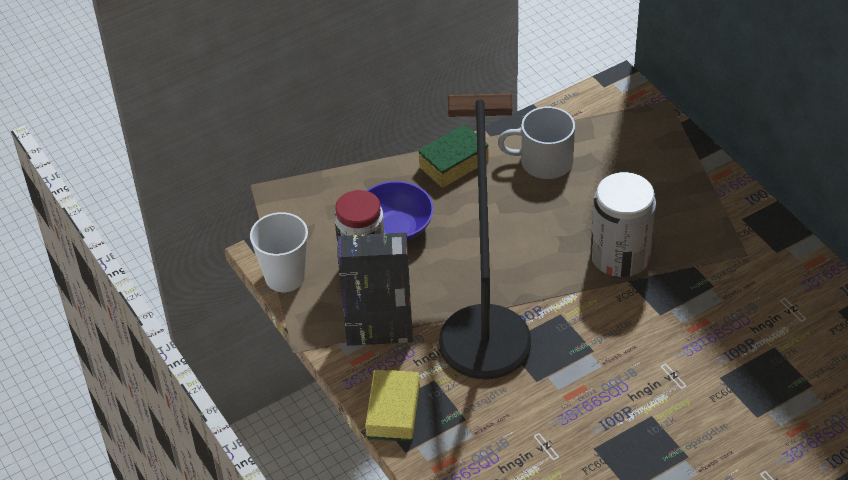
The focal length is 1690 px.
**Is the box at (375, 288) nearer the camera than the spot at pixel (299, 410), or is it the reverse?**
The box at (375, 288).

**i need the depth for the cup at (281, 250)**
Approx. 2.52 meters.

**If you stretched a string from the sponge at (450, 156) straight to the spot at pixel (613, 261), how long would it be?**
Approx. 0.32 meters.

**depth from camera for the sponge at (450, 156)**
Approx. 2.62 meters.

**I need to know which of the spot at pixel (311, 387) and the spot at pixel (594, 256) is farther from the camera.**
The spot at pixel (311, 387).

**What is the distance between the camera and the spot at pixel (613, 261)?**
Approx. 2.47 meters.

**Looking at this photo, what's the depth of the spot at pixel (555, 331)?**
Approx. 2.44 meters.

